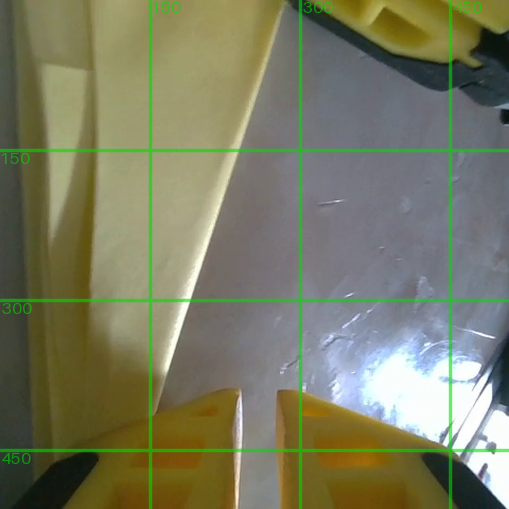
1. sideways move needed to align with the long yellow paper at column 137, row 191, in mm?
left: 21 millimetres
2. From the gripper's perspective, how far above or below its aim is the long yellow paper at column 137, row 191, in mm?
up: 51 millimetres
